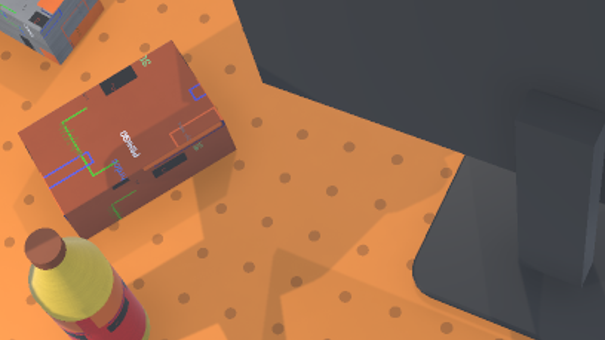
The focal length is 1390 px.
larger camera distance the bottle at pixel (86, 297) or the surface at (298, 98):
surface at (298, 98)
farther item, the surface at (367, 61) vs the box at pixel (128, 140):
box at pixel (128, 140)
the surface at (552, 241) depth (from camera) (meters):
1.12
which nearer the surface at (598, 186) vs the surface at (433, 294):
surface at (598, 186)
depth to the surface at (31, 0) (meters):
1.32
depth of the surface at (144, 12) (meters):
1.38
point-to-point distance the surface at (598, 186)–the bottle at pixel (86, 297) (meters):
0.40
